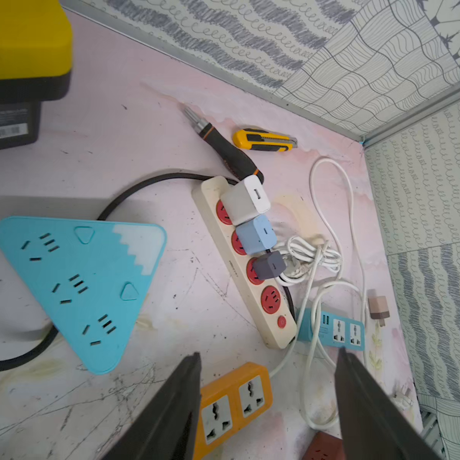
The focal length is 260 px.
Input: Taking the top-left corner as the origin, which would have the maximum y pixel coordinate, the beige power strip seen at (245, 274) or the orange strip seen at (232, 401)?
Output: The orange strip
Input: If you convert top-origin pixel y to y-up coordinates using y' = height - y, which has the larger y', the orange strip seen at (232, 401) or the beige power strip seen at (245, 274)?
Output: The beige power strip
